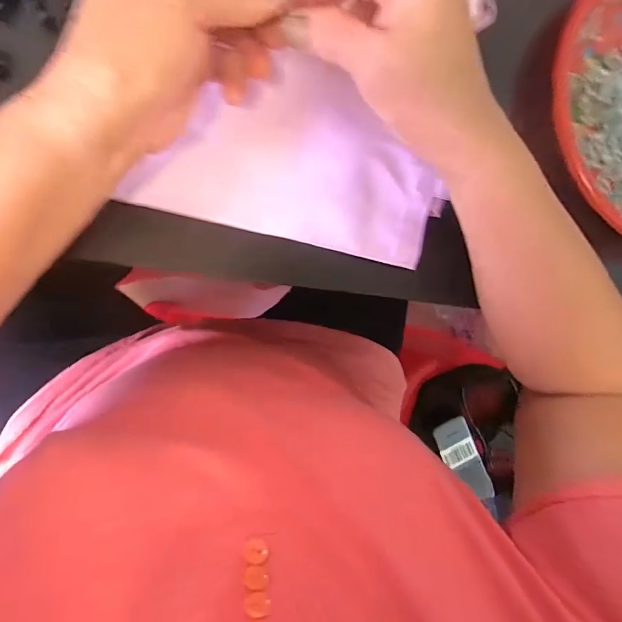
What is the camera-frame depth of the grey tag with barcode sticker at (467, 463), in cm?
58.2
